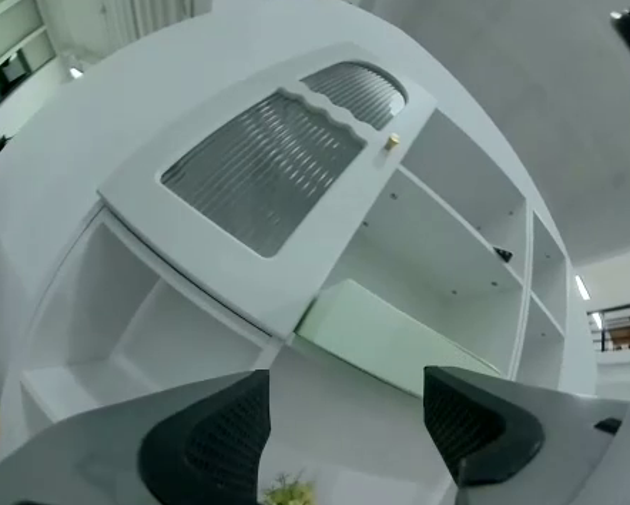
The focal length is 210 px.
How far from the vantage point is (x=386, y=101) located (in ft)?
1.22

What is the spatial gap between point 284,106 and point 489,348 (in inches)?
23.16

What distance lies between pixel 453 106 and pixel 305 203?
1372mm

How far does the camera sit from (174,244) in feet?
0.69

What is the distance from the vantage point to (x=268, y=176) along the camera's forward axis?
10.37 inches

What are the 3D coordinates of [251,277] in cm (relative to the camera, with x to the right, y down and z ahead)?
(-6.5, 2.5, 21.6)

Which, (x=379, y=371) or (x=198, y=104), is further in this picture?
(x=198, y=104)

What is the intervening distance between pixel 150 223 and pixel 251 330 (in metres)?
0.16

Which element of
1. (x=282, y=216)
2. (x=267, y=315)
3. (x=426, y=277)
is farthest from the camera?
(x=426, y=277)

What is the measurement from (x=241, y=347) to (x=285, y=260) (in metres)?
0.28

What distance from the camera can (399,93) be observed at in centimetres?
39.7

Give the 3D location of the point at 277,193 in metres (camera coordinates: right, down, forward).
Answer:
(-0.046, -0.072, 0.258)

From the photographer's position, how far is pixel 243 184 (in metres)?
0.25

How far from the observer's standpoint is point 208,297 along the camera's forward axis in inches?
8.47

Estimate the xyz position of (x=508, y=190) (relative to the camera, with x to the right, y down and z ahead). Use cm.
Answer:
(54.5, -18.8, 46.3)

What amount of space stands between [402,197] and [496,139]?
1.41 meters

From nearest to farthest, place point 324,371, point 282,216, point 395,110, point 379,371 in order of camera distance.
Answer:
1. point 379,371
2. point 282,216
3. point 395,110
4. point 324,371

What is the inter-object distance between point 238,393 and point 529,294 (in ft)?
1.83

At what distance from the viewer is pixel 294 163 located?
0.907 ft

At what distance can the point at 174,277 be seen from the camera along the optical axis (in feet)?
0.70

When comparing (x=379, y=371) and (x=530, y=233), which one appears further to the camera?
(x=530, y=233)

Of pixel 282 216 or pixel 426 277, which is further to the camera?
pixel 426 277

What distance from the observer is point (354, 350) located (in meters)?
0.15
